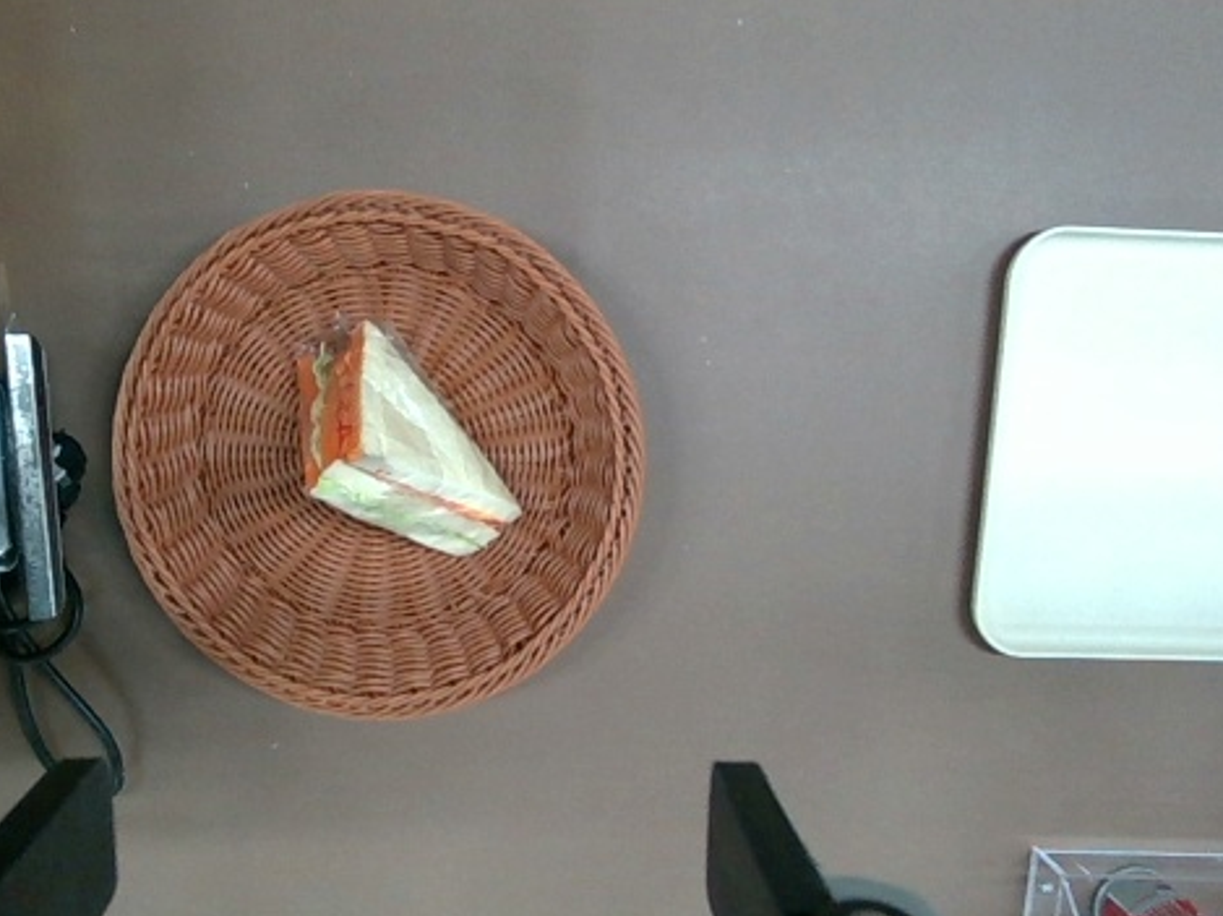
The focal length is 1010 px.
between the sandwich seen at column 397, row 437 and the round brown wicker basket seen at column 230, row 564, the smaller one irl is the sandwich.
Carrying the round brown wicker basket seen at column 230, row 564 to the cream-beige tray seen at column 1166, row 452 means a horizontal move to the right in the frame.
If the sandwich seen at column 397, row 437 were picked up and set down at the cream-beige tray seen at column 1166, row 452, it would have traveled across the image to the right.
